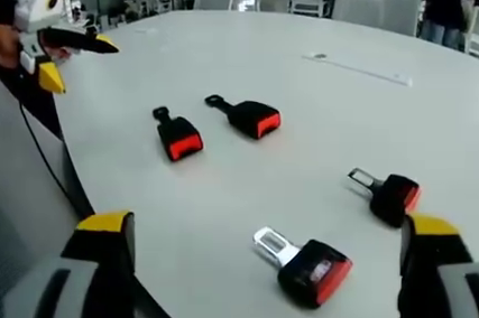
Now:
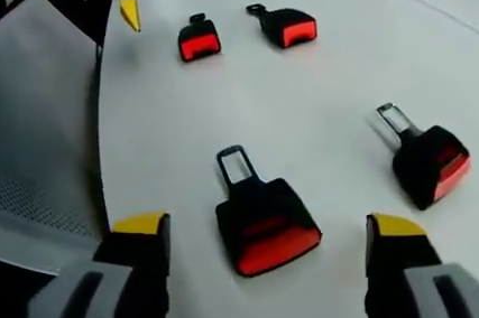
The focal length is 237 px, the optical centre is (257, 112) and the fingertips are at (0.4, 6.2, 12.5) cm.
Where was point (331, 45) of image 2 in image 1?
[293, 128]
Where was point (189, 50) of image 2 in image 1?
[176, 151]
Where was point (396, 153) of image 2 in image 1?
[371, 201]
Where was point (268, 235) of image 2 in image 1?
[323, 273]
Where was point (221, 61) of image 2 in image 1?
[205, 157]
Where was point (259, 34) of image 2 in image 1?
[229, 126]
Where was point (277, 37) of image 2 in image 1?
[250, 130]
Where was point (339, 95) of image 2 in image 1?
[315, 170]
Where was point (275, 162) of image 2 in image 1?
[293, 230]
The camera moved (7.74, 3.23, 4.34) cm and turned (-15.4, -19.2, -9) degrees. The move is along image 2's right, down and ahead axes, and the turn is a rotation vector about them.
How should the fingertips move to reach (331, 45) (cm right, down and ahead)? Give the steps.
Same point in image 1: (293, 128)
Lens distortion: too large to triangulate
Depth ~ 26.4 cm
Right of the camera ~ 8.8 cm
Down from the camera ~ -8.0 cm
Offset = (right, down, depth) - fingertips = (8.8, -8.0, 26.4) - (0.4, 6.2, 12.5) = (8.4, -14.2, 13.9) cm
Between the fingers? no
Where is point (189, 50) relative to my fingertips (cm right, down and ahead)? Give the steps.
Same point in image 1: (176, 151)
Lens distortion: small
With the camera's turn undone = (176, 151) rotated by (15.4, 19.2, 9) degrees = (259, 80)
Shift in x = 259 - 189 = 70 px
Pixels from centre = 259 - 257 = 2 px
Depth = (focal length * move right - pixels from centre * move ahead) / shift = (237 * 7.74 - 2 * 4.34) / 70 = (1834.38 - 8.68) / 70 = 1825.7 / 70 = 26.1 cm
Right of the camera ~ -7.9 cm
Down from the camera ~ -7.2 cm
Offset = (right, down, depth) - fingertips = (-7.9, -7.2, 26.1) - (0.4, 6.2, 12.5) = (-8.3, -13.4, 13.6) cm
Between the fingers? no
